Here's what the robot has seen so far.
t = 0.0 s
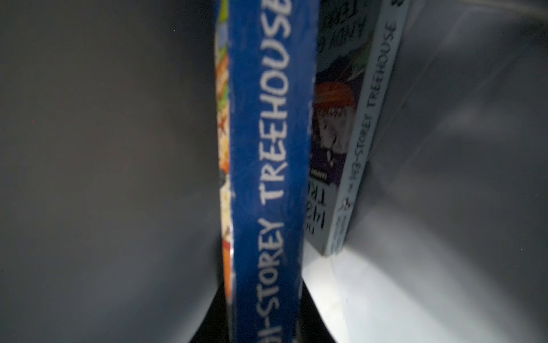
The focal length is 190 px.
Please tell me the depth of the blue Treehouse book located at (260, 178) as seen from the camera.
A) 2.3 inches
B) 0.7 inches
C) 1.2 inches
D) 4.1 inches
A
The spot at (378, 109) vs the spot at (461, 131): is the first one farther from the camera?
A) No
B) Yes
B
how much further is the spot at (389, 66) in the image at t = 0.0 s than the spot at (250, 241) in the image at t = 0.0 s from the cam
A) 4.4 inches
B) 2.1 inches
B
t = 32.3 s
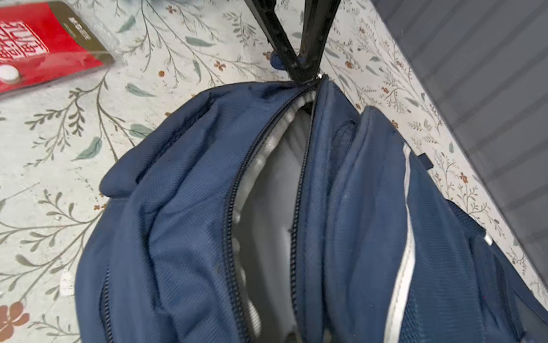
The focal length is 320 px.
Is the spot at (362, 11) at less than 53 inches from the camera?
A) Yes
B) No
A
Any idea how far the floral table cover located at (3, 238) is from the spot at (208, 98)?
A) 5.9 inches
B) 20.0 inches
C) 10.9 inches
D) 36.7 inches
A
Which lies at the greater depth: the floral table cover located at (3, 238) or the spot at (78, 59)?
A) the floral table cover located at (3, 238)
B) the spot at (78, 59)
B
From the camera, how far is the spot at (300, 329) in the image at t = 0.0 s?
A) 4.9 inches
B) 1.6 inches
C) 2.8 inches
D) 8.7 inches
C
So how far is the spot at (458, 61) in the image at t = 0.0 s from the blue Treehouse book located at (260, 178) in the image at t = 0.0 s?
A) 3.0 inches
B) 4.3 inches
B
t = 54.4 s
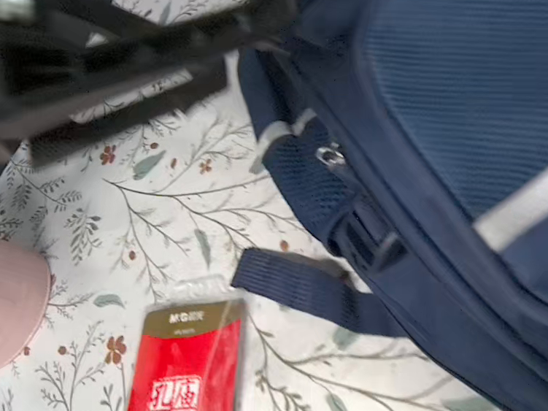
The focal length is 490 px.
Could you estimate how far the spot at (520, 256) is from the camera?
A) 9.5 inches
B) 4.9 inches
B
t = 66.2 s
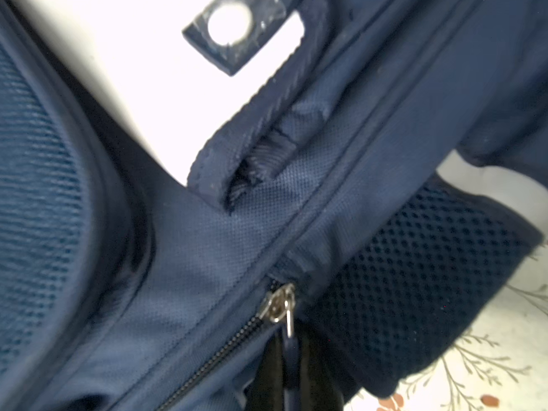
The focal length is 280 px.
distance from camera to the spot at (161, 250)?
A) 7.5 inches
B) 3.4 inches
B
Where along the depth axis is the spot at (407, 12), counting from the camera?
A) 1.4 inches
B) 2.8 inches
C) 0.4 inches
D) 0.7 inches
B
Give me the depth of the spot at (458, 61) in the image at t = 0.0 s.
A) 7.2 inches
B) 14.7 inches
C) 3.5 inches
C
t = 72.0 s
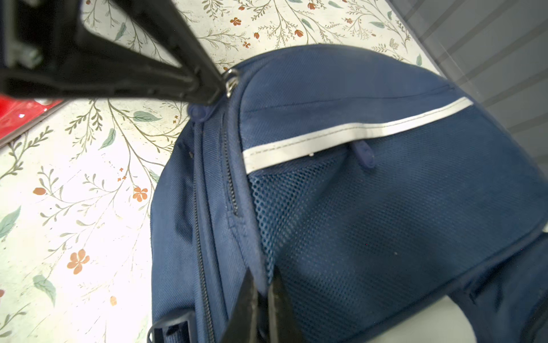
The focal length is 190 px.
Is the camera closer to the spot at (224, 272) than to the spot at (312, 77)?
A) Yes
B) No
A
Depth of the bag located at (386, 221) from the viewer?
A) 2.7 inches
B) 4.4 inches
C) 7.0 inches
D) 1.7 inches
B
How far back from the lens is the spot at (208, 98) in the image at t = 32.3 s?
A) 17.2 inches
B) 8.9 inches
B
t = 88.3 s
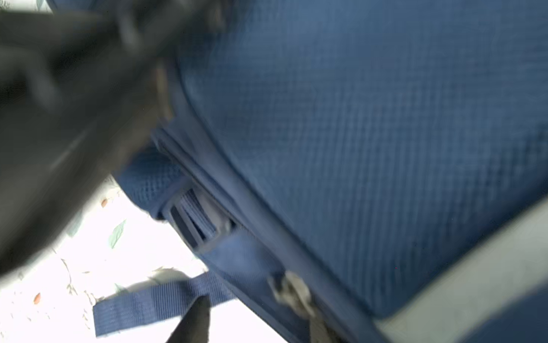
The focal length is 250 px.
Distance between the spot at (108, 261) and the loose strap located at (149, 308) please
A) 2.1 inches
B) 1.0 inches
A
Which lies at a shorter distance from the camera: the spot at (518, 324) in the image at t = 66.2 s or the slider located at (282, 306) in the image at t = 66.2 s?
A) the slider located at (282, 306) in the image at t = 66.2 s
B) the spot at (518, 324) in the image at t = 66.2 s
A
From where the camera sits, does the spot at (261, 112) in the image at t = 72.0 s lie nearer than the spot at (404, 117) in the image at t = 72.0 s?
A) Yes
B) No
A
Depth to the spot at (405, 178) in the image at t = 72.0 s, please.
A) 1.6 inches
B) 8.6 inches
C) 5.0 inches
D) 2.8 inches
C
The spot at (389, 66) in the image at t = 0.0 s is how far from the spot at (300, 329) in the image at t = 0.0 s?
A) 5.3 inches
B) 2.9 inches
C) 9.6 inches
A
